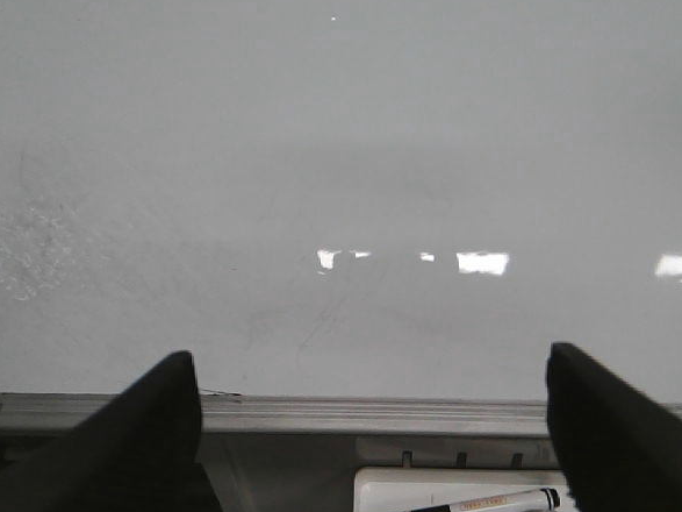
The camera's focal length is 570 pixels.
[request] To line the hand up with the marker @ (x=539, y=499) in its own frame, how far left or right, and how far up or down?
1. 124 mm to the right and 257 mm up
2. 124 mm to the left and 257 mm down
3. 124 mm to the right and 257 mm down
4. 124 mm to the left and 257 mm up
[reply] 3
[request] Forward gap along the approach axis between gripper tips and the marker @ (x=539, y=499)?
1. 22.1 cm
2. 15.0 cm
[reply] 1
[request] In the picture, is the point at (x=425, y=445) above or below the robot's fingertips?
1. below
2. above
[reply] 1
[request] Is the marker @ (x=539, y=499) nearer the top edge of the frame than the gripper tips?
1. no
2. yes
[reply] 1
